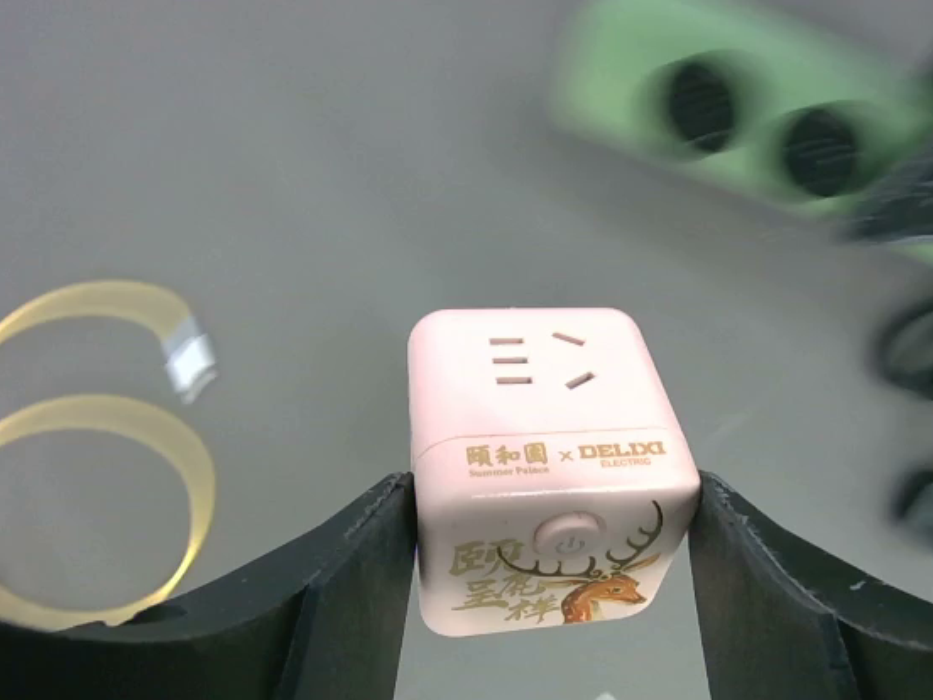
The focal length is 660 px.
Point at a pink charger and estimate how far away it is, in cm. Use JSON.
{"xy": [556, 470], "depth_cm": 11.9}
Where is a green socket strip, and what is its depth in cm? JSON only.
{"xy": [781, 66], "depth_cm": 21.8}
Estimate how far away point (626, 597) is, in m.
0.15
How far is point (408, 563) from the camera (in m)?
0.14
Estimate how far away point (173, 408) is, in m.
0.30
